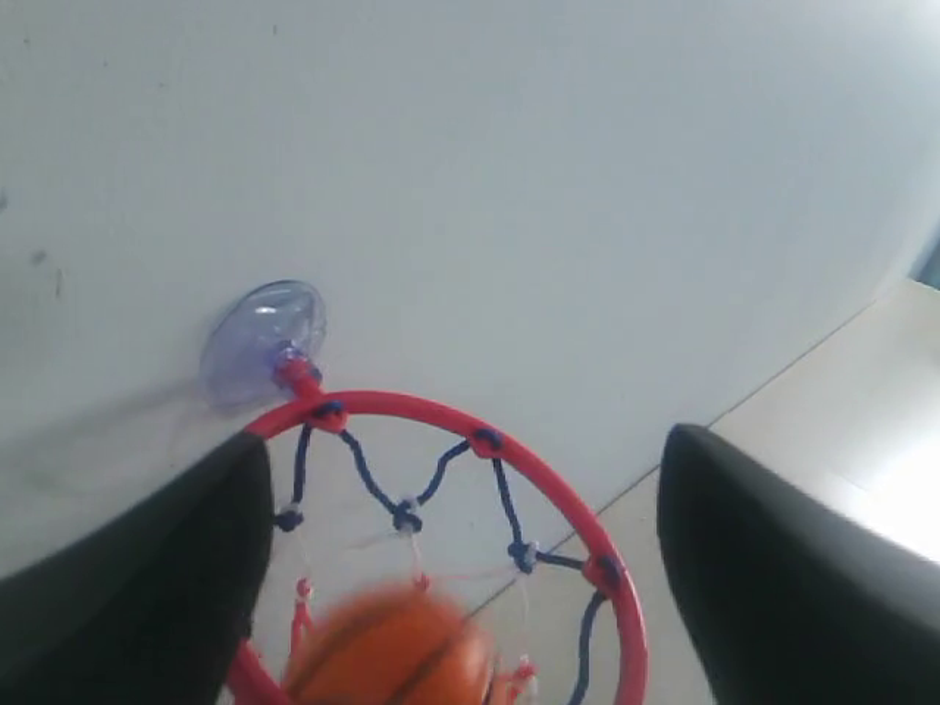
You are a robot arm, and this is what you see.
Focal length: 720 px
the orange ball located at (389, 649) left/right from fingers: 0.018 m to the left.
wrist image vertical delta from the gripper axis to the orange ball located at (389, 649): 0.046 m down.
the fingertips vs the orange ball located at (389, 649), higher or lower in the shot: Higher.
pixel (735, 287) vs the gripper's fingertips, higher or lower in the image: Higher.
